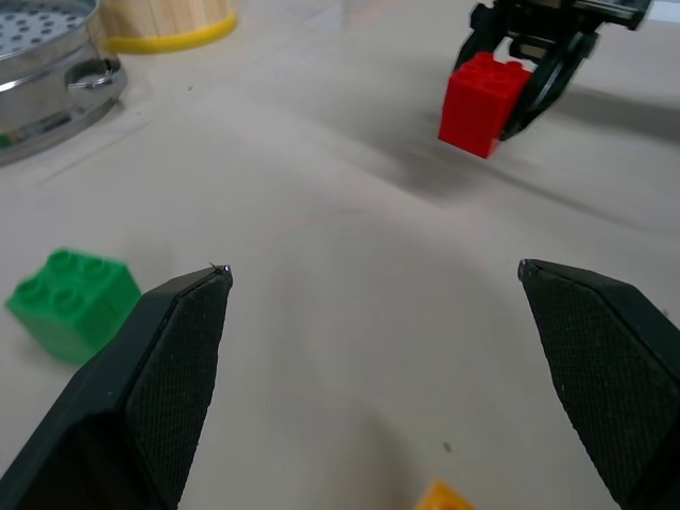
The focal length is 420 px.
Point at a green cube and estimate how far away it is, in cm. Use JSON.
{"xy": [79, 300], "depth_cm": 15.3}
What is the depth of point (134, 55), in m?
0.41
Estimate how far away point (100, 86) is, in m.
0.31
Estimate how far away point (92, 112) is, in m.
0.32
